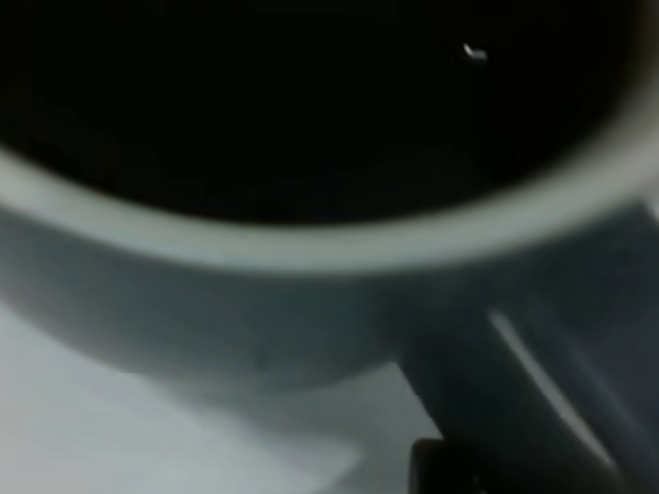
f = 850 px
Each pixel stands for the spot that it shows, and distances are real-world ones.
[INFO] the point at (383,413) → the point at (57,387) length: 5.6 cm
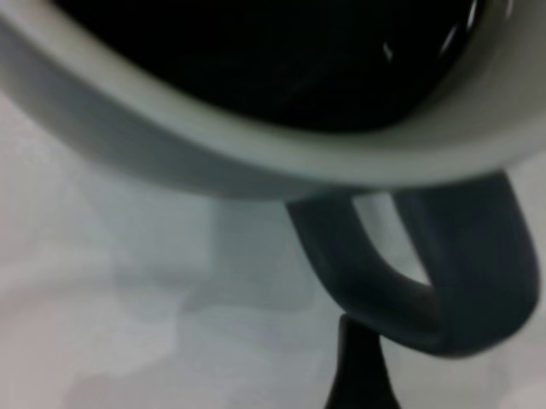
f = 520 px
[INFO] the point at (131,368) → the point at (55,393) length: 2.0 cm
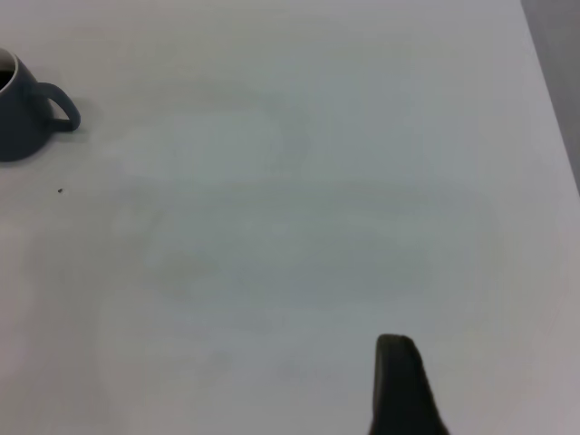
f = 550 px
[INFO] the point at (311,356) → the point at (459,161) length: 25.6 cm
